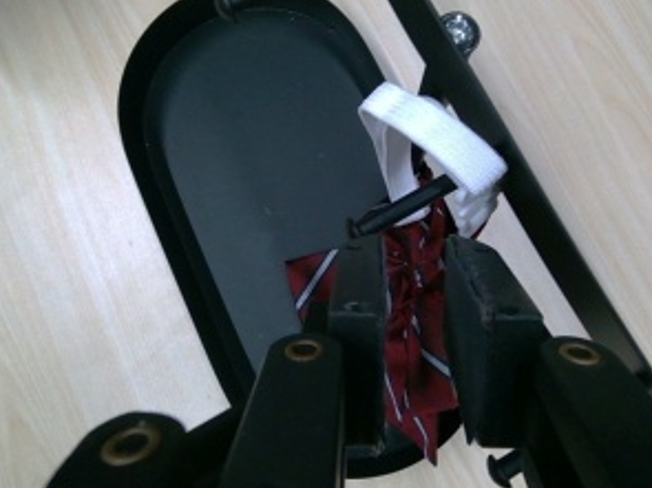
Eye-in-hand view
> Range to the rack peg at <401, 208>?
0.096 m
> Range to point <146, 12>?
0.326 m
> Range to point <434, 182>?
0.116 m
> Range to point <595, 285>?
0.103 m
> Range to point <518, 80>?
0.303 m
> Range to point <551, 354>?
0.067 m
